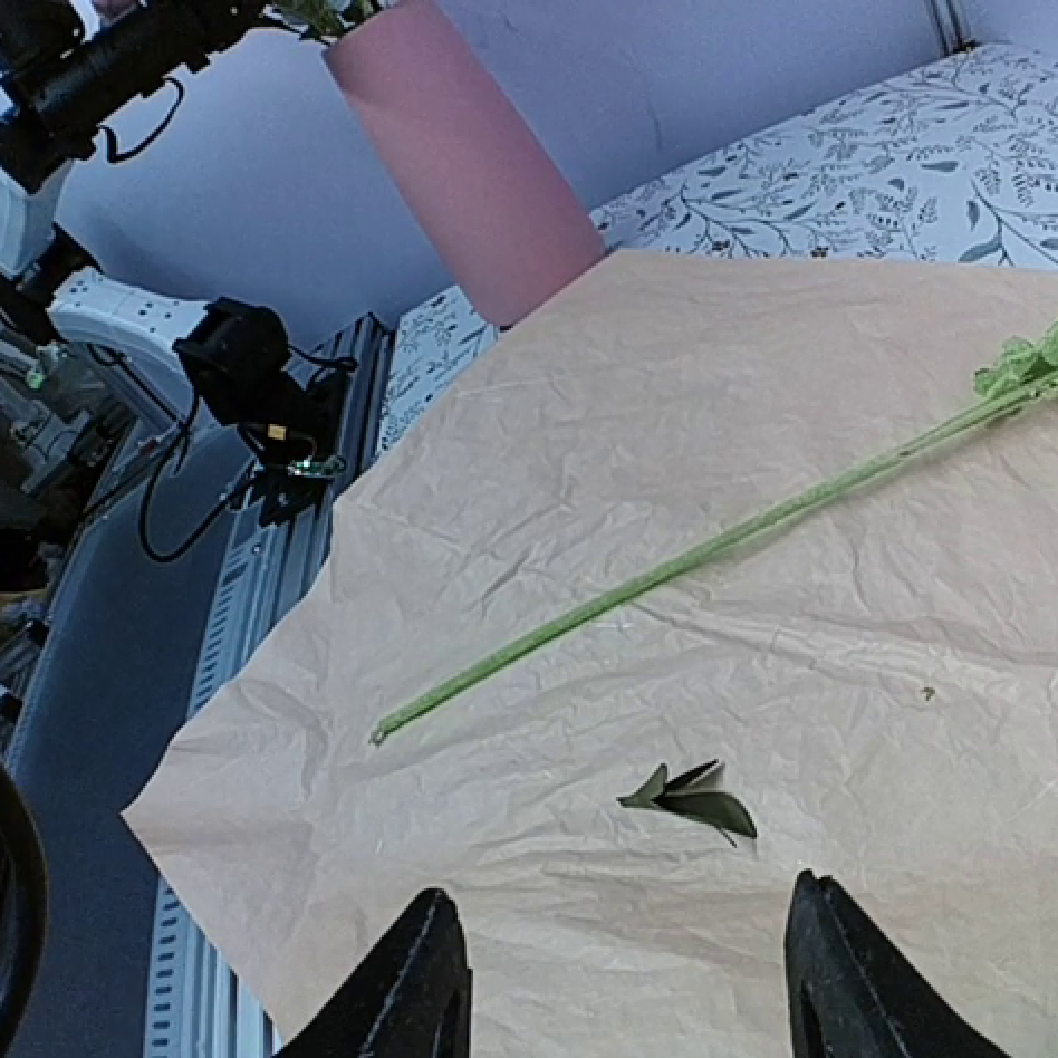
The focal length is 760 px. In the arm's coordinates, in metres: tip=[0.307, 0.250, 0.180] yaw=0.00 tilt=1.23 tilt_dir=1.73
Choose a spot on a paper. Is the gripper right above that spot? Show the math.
Paper: pixel (1012, 693)
Going straight down, the gripper lands at: (845, 1014)
Offset right in the picture ~ 0.079 m
Offset up in the picture ~ 0.100 m
Picture right, in the arm's axes = (cos(yaw), sin(yaw)) = (cos(0.00), sin(0.00)) = (1.000, 0.000)
Picture up, in the arm's axes = (-sin(yaw), cos(yaw)) = (0.000, 1.000)
Move = offset right * picture right + offset up * picture up = 0.079 * (1.000, 0.000) + 0.100 * (0.000, 1.000) = (0.079, 0.100) m
Target = tip + move = (0.307, 0.250) + (0.079, 0.100) = (0.386, 0.350) m
Length of the move = sqrt(0.079**2 + 0.100**2) = 0.127 m
Lined up (within 0.02 m)? 0.127 >= 0.02, so no
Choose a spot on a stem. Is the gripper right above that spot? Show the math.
Stem: pixel (1043, 389)
Going straight down, the gripper lands at: (845, 1014)
Offset right in the picture ~ 0.144 m
Offset up in the picture ~ 0.229 m
Picture right, in the arm's axes = (cos(yaw), sin(yaw)) = (cos(0.00), sin(0.00)) = (1.000, 0.000)
Picture up, in the arm's axes = (-sin(yaw), cos(yaw)) = (0.000, 1.000)
Move = offset right * picture right + offset up * picture up = 0.144 * (1.000, 0.000) + 0.229 * (0.000, 1.000) = (0.144, 0.229) m
Target = tip + move = (0.307, 0.250) + (0.144, 0.229) = (0.451, 0.479) m
Length of the move = sqrt(0.144**2 + 0.229**2) = 0.271 m
Lined up (within 0.02 m)? 0.271 >= 0.02, so no
